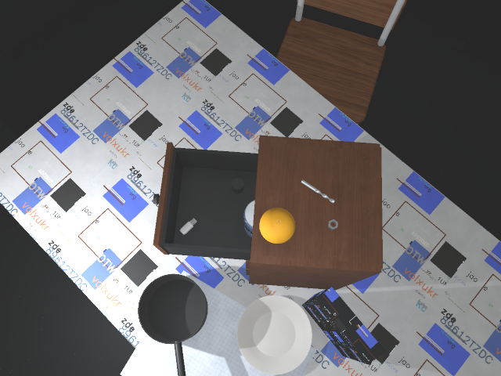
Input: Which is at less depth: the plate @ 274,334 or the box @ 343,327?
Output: the box
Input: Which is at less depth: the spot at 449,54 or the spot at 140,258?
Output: the spot at 140,258
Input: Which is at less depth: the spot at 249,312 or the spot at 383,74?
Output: the spot at 249,312
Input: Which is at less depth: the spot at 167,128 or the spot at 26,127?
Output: the spot at 167,128
